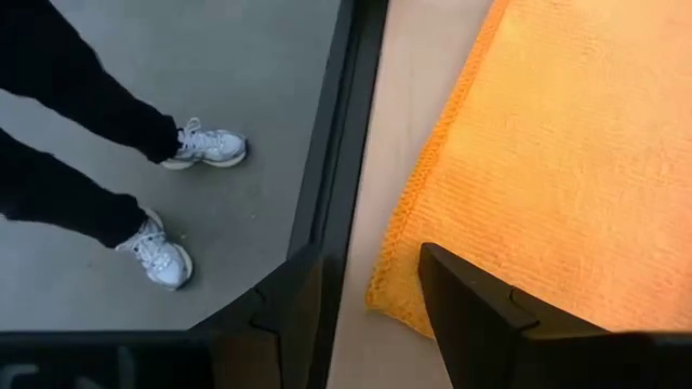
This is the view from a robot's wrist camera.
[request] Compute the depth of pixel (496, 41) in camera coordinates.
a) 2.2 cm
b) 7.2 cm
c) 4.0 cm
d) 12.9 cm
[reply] d) 12.9 cm
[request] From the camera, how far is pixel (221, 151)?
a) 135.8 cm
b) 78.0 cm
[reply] b) 78.0 cm
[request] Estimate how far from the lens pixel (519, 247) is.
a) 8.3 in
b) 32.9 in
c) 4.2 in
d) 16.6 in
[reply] c) 4.2 in
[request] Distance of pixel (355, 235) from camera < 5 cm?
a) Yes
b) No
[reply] b) No
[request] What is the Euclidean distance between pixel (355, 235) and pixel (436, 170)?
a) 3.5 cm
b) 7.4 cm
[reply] a) 3.5 cm
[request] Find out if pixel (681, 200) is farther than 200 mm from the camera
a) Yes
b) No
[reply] b) No
